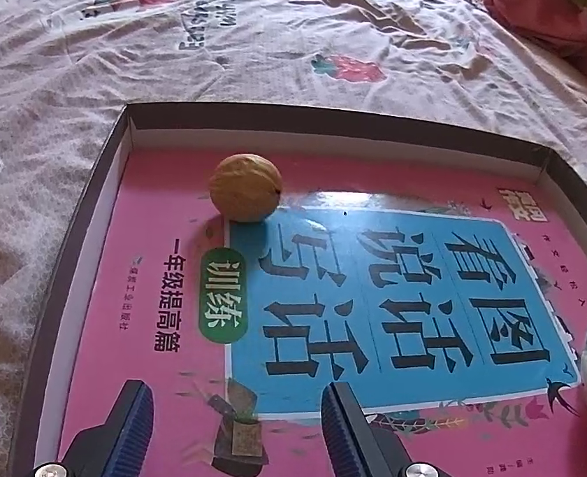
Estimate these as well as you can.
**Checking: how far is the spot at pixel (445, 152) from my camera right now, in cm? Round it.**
About 27 centimetres

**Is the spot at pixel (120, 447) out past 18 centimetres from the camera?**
No

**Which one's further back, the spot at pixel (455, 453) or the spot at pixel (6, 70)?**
The spot at pixel (6, 70)

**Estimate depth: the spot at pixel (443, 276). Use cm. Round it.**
About 20 centimetres

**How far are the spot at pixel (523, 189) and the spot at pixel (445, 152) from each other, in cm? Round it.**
About 7 centimetres

